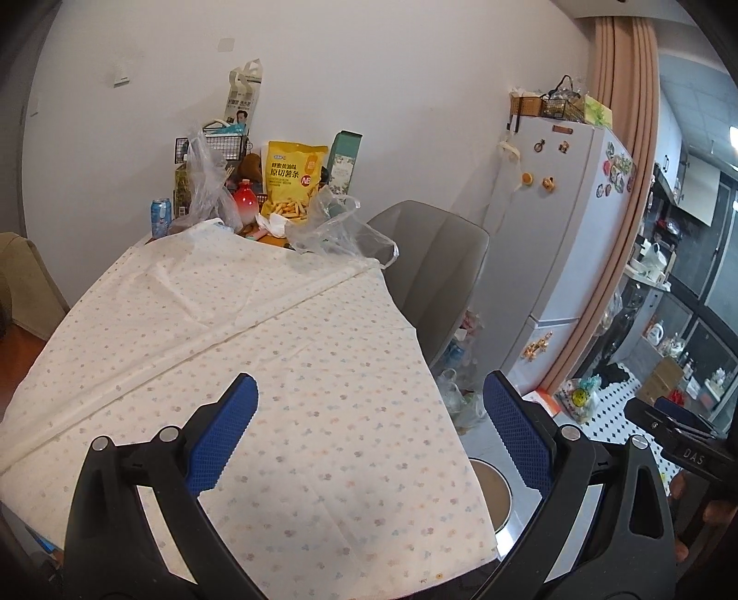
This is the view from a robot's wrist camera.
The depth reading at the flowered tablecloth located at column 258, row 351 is 15.5 inches.
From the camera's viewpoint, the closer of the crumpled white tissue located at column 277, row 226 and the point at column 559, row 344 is the crumpled white tissue located at column 277, row 226.
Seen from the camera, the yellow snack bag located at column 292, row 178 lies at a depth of 32.6 inches.
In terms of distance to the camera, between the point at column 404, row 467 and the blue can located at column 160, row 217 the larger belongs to the blue can located at column 160, row 217.
